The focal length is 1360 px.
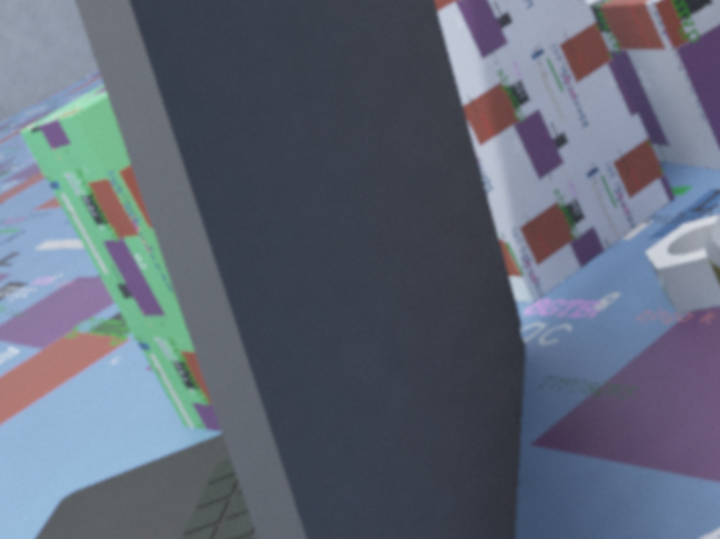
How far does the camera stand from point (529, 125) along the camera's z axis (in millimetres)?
600

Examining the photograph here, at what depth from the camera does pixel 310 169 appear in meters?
0.28

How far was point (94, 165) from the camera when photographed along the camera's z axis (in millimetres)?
587

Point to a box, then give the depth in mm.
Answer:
[537,90], 602 mm

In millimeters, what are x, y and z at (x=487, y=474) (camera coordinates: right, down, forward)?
(37, 60, 404)

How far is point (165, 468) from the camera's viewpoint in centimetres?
59.5

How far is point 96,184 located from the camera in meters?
0.59

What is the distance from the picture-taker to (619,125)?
624 millimetres

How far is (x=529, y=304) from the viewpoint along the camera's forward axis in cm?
60.6

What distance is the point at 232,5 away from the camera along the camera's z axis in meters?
0.25
